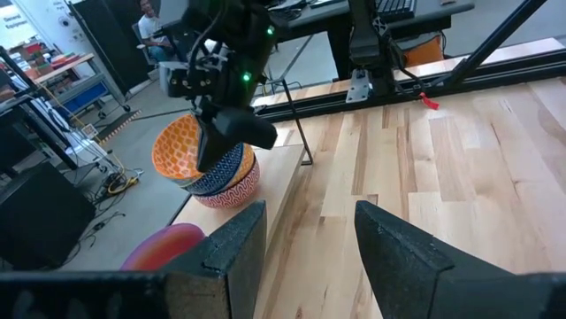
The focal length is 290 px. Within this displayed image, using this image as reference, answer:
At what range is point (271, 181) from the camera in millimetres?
491

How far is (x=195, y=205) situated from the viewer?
0.515 m

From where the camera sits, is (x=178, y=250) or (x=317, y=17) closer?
(x=178, y=250)

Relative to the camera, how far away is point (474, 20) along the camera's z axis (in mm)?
2472

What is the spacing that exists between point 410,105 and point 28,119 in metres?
3.252

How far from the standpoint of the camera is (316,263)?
39.3cm

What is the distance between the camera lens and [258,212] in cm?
9.3

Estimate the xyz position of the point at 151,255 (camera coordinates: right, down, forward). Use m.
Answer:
(-0.173, 0.120, 0.367)

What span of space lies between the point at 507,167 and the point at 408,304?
1.442 feet

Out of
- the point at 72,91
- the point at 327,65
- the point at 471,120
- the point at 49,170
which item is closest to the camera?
the point at 471,120

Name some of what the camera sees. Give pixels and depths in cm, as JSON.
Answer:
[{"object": "orange lattice bowl", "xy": [175, 145], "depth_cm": 42.0}]

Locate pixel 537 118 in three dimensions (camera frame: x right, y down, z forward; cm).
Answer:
(40.4, -7.0, 45.4)

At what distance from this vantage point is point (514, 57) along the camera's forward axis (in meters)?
0.596

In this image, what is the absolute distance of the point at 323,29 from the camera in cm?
96.0

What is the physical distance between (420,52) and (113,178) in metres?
2.684

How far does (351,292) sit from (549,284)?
0.344 metres

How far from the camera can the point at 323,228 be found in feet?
1.420

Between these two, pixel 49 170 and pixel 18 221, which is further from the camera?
pixel 49 170
